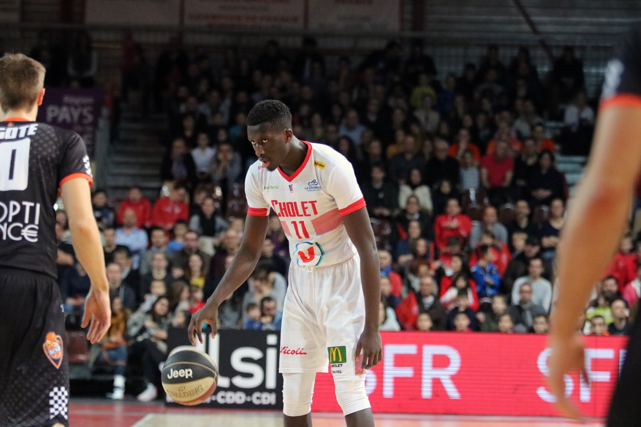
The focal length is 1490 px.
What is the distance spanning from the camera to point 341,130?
28828mm

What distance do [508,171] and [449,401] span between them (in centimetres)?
1016

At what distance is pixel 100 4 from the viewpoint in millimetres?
34469

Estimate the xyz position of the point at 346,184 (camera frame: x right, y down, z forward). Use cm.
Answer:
(16, -18, 894)

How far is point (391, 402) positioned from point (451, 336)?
1.03 metres

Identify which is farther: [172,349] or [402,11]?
[402,11]

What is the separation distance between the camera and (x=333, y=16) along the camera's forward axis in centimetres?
3459

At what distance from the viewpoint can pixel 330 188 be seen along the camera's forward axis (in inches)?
354

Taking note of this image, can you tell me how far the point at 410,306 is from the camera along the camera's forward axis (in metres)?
20.4

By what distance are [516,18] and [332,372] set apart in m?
28.6

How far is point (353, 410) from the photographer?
8.75 metres

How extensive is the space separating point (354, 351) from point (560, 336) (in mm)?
5199

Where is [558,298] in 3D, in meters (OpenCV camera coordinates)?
(0.57, 0.20, 3.58)

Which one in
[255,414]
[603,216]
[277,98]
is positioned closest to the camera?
[603,216]

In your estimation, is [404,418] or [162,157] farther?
[162,157]

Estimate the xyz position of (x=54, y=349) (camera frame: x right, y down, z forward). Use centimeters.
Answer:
(-118, 60, 659)

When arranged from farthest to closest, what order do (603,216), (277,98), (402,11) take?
1. (402,11)
2. (277,98)
3. (603,216)

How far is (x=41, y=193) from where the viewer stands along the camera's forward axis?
22.4ft

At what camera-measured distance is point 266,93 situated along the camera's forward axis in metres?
30.3

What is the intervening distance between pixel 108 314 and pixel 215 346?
10299 millimetres

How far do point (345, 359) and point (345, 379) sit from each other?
0.40 ft

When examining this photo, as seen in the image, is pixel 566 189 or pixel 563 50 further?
pixel 563 50

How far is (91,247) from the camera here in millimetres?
6715
